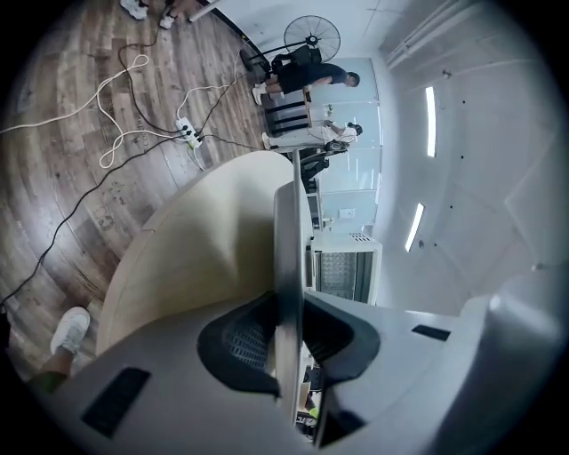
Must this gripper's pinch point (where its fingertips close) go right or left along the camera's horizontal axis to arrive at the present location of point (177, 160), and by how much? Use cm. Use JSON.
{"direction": "left", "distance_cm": 69.6}

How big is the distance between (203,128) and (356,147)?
129.28 inches

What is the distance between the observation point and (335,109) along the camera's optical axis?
2360 millimetres

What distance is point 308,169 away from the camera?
2912mm

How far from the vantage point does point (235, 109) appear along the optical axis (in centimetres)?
116.4

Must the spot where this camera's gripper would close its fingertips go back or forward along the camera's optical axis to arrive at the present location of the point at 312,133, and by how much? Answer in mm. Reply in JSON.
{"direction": "forward", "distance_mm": 1706}

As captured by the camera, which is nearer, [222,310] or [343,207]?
[222,310]

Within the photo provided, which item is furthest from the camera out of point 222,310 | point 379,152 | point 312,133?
point 379,152

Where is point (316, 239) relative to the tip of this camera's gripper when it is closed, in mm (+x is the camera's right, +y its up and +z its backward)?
(124, 3, -444)

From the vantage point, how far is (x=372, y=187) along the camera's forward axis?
3.18m

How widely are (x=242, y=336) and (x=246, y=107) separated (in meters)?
2.16

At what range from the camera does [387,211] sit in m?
3.42

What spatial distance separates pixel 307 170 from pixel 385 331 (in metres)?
3.23

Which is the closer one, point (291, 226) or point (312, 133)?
point (291, 226)

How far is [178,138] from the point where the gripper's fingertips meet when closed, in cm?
109.8

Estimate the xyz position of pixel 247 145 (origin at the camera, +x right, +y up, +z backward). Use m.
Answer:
(-0.449, 1.003, -1.454)

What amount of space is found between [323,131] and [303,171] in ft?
3.94

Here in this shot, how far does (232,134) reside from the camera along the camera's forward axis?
3.860ft

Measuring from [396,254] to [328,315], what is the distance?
526.0 cm

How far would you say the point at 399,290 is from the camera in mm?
2802

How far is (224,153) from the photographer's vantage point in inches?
42.97

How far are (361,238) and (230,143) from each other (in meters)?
1.40

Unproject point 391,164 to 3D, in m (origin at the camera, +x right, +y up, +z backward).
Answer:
(2.736, 1.611, -2.721)

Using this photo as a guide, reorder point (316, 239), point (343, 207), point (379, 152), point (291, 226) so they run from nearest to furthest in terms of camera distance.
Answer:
point (291, 226)
point (316, 239)
point (379, 152)
point (343, 207)

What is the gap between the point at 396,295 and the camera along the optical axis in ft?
8.98

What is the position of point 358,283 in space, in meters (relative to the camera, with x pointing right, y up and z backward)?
(0.305, -0.229, -0.490)

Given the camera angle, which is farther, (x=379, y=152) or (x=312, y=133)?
(x=379, y=152)
